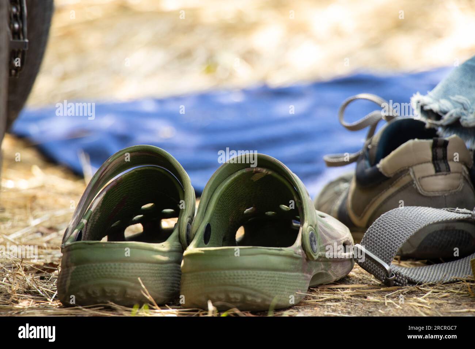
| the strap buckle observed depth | 26.0 inches |
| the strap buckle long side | 1.7 inches |
